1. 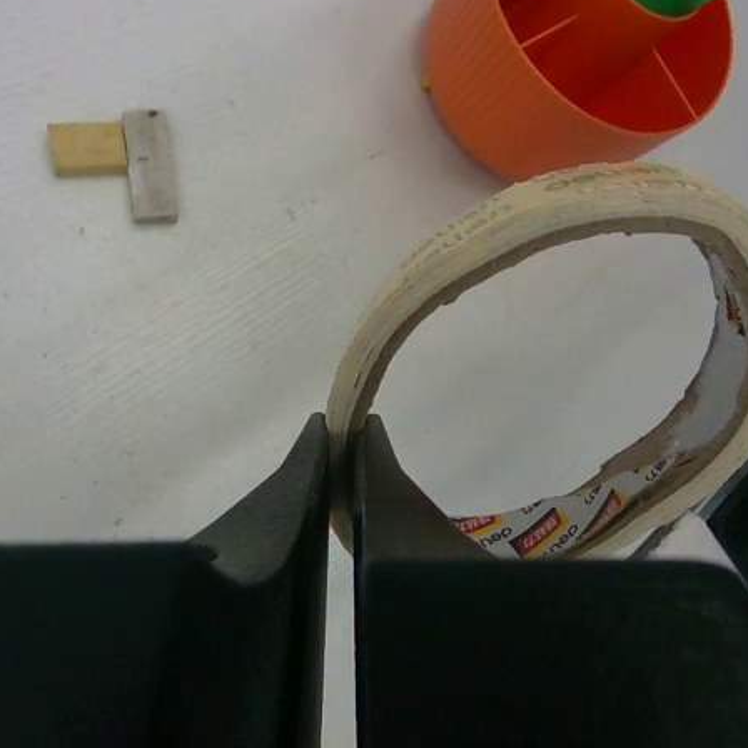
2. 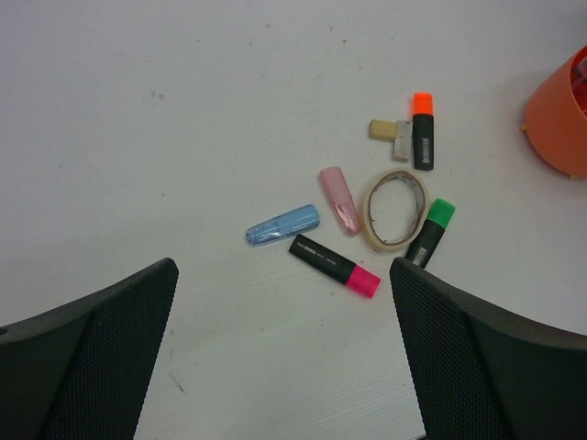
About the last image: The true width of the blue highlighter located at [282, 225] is 2.6 cm.
